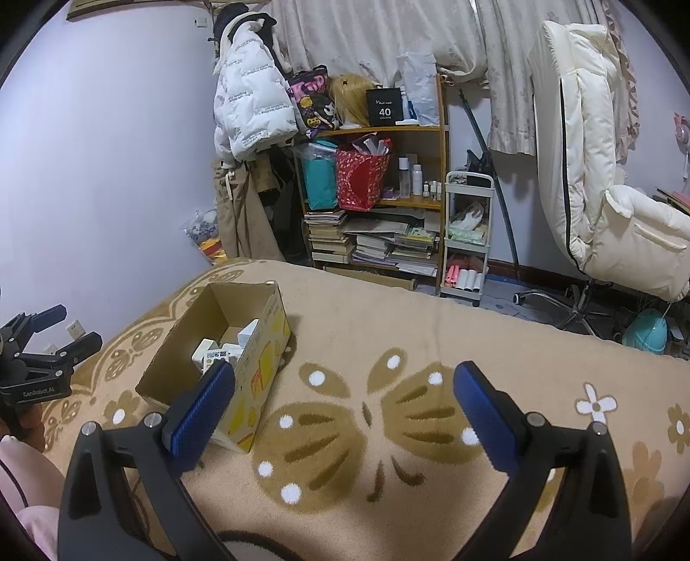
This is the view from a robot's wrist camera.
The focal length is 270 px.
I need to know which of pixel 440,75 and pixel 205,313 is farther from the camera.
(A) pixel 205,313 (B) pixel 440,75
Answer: B
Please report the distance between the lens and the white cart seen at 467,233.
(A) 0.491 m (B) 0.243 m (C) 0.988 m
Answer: C
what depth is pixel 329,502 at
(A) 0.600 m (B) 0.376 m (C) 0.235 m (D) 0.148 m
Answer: C
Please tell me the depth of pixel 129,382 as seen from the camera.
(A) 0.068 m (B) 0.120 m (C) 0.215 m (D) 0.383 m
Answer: D
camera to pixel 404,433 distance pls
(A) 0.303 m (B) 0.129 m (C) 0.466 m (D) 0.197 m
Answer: A
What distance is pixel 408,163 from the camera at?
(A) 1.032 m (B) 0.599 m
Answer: A
